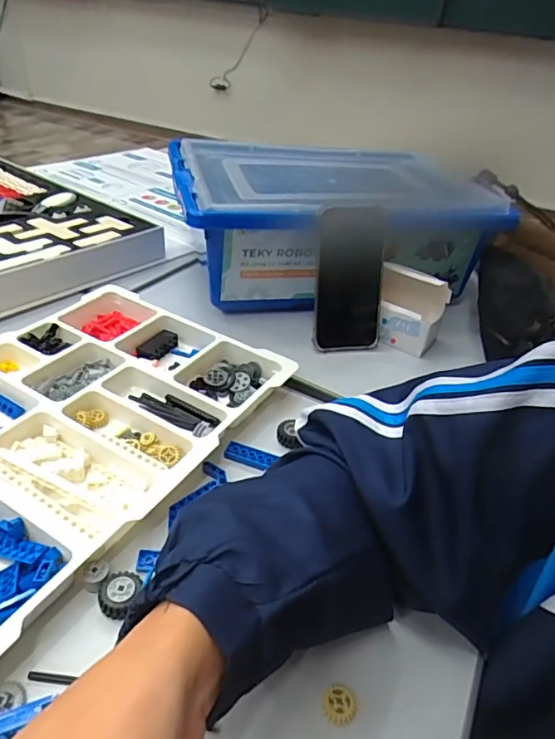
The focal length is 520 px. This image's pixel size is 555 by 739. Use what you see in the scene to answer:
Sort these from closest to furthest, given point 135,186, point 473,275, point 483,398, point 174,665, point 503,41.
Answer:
point 174,665, point 483,398, point 473,275, point 135,186, point 503,41

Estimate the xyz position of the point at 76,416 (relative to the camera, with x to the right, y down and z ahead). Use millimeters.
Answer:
(-179, 42, 464)

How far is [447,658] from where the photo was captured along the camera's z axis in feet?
1.095

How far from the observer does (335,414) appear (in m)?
0.376

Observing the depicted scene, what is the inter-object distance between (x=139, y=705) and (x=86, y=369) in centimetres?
40.0

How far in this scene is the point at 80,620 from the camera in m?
0.339

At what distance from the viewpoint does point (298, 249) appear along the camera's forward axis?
61.9 centimetres

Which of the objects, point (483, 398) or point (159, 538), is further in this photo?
point (159, 538)

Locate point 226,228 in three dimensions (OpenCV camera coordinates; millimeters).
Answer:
(-55, -151, 558)

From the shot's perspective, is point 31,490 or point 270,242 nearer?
point 31,490

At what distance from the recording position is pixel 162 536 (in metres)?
0.395

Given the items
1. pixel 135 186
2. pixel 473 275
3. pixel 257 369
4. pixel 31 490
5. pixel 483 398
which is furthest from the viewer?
pixel 135 186

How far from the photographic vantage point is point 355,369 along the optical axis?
2.008 feet

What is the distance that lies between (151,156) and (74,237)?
58.1 cm

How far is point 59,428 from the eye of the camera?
44.8 cm

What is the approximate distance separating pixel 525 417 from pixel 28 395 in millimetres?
403

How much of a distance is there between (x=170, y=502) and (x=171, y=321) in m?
0.243

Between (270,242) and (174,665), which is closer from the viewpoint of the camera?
(174,665)

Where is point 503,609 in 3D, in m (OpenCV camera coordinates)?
(0.138, 0.147, 0.318)

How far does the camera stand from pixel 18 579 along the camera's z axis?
33.8 cm

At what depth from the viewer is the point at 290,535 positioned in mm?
259

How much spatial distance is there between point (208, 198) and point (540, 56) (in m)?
2.038

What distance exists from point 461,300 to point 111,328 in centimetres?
46.0
